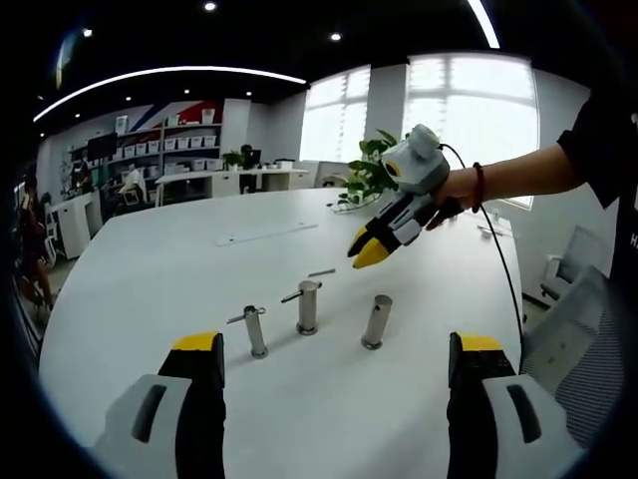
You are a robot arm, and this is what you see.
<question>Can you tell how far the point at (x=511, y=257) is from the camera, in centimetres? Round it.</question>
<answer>53</answer>
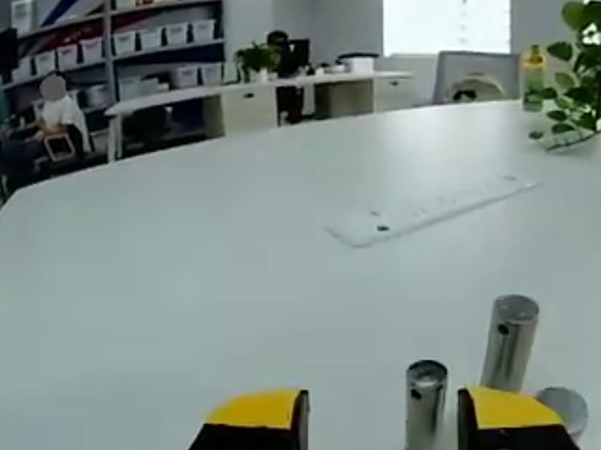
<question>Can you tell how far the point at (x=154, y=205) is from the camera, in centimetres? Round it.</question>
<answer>49</answer>
